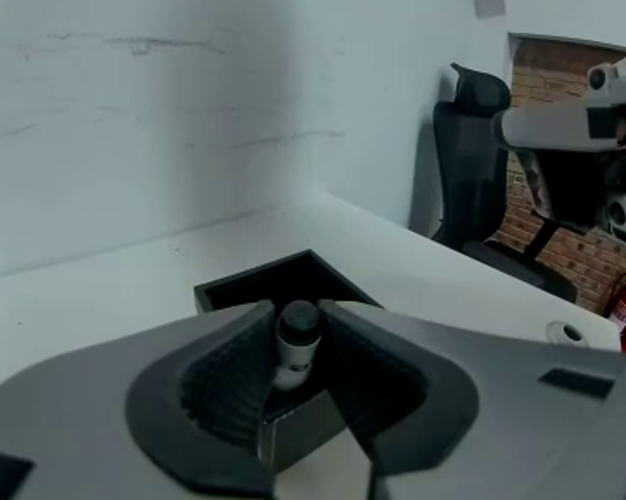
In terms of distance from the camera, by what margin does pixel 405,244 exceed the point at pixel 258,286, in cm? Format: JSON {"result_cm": 25.7}
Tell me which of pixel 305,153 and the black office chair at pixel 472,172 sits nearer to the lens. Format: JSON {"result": "pixel 305,153"}
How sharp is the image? It is rather soft and blurry, with little fine detail.
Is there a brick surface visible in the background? Yes, on the right.
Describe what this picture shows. A robot gripper holds a small white and dark cylindrical object over a black open box on a white table, with a chair and a brick wall in the background.
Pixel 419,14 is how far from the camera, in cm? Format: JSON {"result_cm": 53.0}
